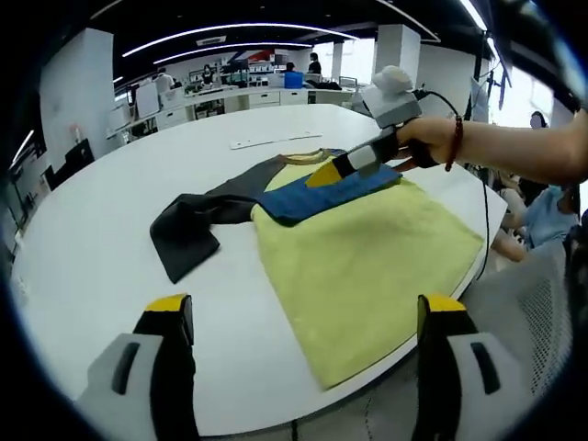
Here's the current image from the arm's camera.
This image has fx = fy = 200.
The real-world distance between the dark grey sleeve at (188,230) and the surface at (342,370) is approximately 26.5cm.
The range from the camera to the dark grey sleeve at (188,230) is 24.9cm.
Depth-wise, the surface at (284,122) exceeds the surface at (342,370) by 57.0cm.
Relative to the surface at (333,339), the surface at (441,88) is further back by 285.1cm.
Going straight from the surface at (216,202) to the surface at (368,96) covers 27.8cm.
In this image, the depth of the surface at (282,56) is roughly 400.4cm.
